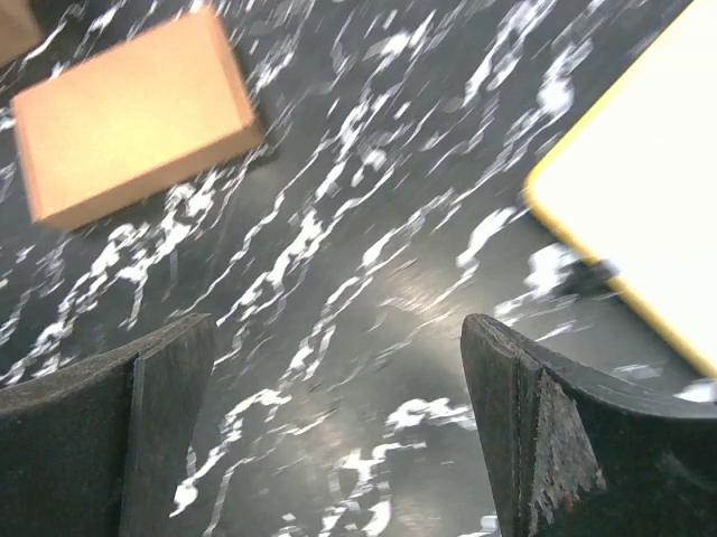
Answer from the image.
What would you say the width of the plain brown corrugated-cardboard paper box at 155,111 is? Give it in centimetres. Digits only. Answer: 13.4
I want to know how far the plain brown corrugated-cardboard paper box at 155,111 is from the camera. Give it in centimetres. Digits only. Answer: 36.5
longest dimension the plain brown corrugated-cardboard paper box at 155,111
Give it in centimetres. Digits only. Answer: 20.7
